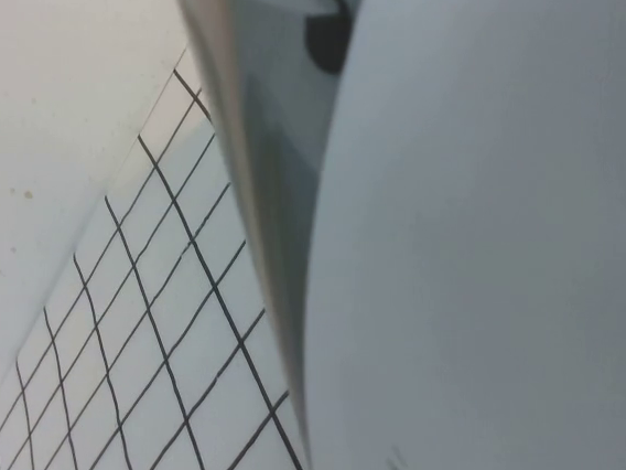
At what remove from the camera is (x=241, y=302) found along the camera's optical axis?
0.330 meters

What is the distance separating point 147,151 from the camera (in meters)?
0.452

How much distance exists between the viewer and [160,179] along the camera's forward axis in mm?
443

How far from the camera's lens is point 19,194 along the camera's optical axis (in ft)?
1.426

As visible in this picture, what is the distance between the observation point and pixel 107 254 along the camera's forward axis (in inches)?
18.45

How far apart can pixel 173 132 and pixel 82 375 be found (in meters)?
0.173

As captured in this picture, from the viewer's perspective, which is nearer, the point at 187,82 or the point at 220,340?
the point at 220,340

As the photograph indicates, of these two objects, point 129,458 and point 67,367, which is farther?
point 67,367

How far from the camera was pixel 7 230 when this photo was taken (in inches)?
17.52

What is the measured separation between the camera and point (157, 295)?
0.400m

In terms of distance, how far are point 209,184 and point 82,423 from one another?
17.5cm

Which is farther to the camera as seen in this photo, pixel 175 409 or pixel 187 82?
pixel 187 82

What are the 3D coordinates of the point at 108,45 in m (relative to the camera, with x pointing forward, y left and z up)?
(0.405, 0.124, 0.114)

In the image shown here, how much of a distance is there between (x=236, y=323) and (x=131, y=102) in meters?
0.183

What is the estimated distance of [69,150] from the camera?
0.433m

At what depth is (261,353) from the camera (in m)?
0.306

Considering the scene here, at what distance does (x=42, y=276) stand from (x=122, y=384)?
0.130 metres

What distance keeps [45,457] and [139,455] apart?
12.6cm

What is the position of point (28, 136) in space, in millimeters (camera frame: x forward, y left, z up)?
(416, 178, 62)

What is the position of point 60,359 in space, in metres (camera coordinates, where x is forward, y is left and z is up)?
(0.475, 0.182, -0.089)

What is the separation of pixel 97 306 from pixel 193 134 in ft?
0.453
